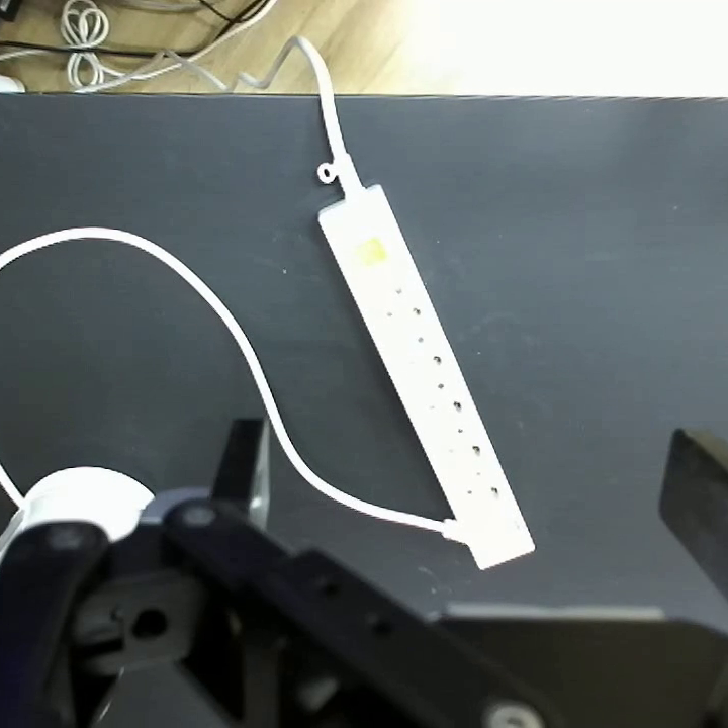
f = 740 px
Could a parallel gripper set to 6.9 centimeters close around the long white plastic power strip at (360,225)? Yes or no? Yes.
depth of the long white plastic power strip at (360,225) Somewhere near 0.531 meters.
